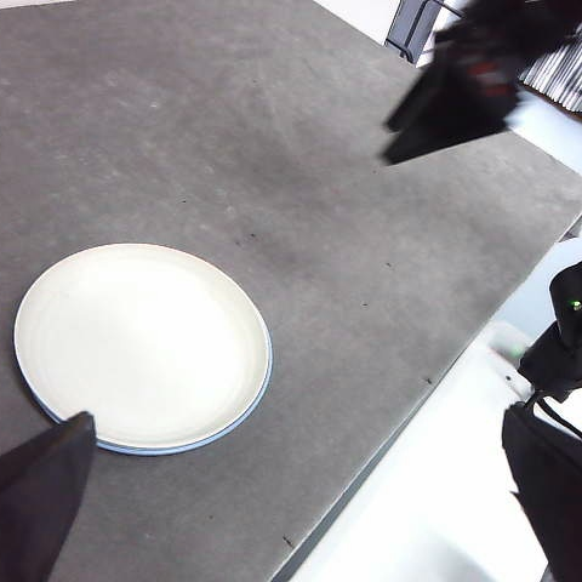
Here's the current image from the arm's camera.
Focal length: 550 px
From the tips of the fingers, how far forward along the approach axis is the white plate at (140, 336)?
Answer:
13.1 inches
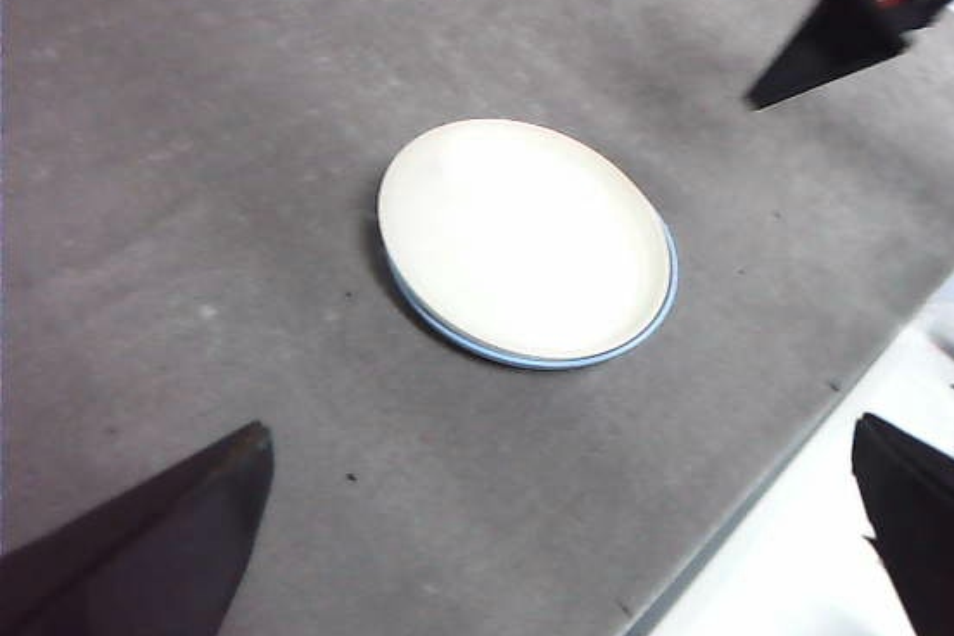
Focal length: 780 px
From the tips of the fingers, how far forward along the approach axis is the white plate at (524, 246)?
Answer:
16.0 inches
